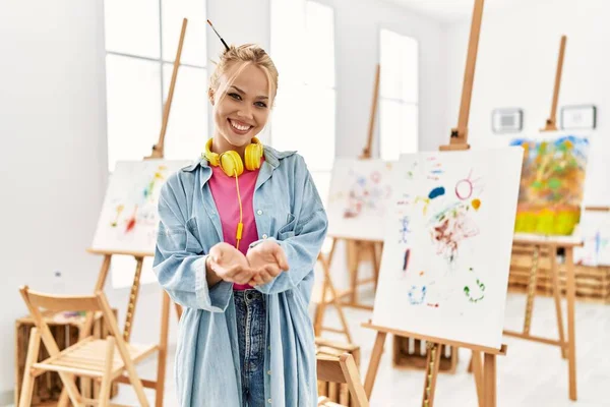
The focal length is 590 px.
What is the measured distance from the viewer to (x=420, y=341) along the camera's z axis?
3.54m

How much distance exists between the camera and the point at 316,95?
4656 mm

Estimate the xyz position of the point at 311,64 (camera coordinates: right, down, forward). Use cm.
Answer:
(5, -108, 461)

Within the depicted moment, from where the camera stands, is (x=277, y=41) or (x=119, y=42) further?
(x=277, y=41)

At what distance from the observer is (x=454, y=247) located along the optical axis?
2137mm

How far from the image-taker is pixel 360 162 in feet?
13.6

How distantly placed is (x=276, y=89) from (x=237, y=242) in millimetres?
382

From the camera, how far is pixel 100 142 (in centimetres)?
324

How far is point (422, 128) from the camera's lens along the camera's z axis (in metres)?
5.94

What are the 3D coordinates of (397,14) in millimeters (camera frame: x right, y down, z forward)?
(849, -1740, 5441)

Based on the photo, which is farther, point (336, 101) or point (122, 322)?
point (336, 101)

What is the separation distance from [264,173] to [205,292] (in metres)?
0.32

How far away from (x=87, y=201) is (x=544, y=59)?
4.42 meters

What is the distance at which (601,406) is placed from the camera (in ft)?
9.41

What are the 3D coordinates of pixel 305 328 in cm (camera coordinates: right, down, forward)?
(0, 29, 137)

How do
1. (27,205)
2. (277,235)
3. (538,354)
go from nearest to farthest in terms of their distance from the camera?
(277,235), (27,205), (538,354)

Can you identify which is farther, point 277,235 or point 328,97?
point 328,97

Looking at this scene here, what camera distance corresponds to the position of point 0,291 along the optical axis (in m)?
2.84

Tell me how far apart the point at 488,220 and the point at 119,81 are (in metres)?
2.29

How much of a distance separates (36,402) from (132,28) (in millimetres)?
2071

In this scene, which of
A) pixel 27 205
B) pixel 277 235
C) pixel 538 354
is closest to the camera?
pixel 277 235

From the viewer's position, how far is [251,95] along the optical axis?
4.38ft

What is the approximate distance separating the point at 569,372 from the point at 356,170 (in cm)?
187
